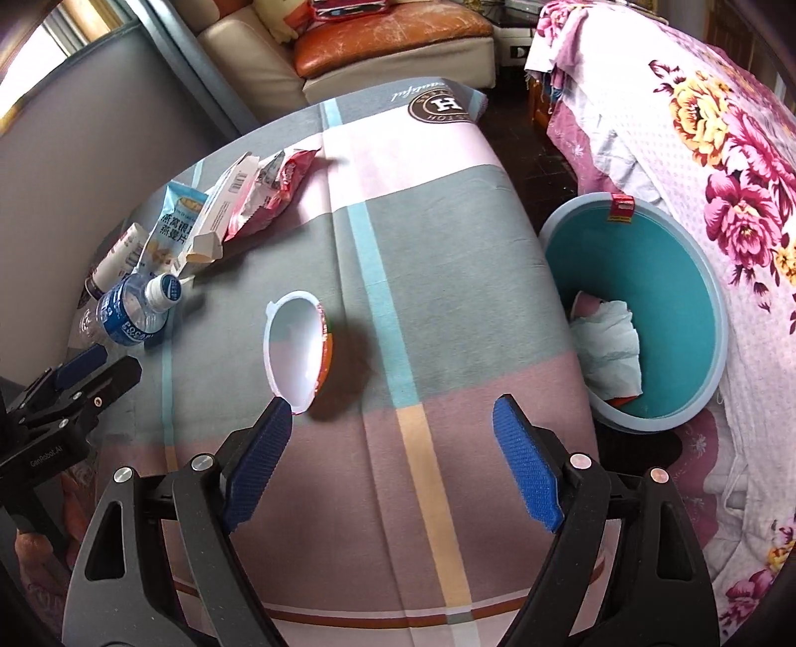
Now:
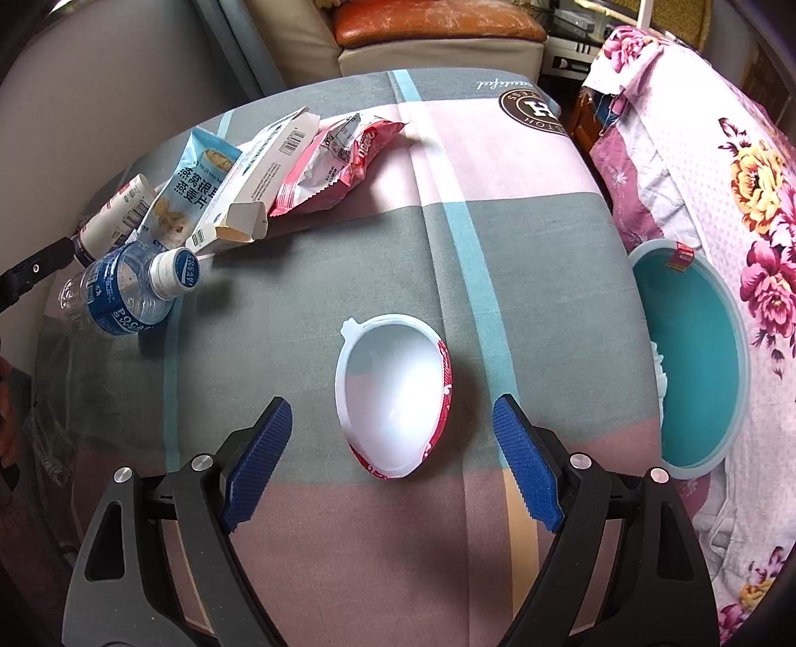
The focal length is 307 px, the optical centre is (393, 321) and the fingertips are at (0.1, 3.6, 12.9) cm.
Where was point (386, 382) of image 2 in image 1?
[299, 346]
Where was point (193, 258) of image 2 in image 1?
[176, 280]
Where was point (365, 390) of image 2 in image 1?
[285, 353]
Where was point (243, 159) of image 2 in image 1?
[207, 201]
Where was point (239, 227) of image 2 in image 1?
[202, 252]
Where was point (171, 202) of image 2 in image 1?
[159, 242]
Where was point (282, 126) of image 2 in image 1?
[231, 171]
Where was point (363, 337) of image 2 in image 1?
[277, 313]
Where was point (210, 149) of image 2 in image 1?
[183, 196]
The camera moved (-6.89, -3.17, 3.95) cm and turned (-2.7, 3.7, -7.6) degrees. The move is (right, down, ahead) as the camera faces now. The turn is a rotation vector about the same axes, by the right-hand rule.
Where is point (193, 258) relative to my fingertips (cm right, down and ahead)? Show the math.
Same point in image 1: (176, 280)
Lens distortion: too large to triangulate
Estimated depth ≈ 16.4 cm
Right of the camera ≈ -12.8 cm
Down from the camera ≈ -4.0 cm
From the fingertips = (right, down, depth) - fingertips = (-12.8, -4.0, 16.4) - (0.1, 3.6, 12.9) = (-12.9, -7.6, 3.5) cm
Between the fingers? no
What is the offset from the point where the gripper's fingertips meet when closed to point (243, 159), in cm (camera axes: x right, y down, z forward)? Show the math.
Same point in image 1: (207, 201)
Lens distortion: too large to triangulate
Estimated depth ≈ 19.8 cm
Right of the camera ≈ -11.9 cm
Down from the camera ≈ -12.9 cm
From the fingertips = (right, down, depth) - fingertips = (-11.9, -12.9, 19.8) - (0.1, 3.6, 12.9) = (-12.0, -16.5, 6.9) cm
Between the fingers? no
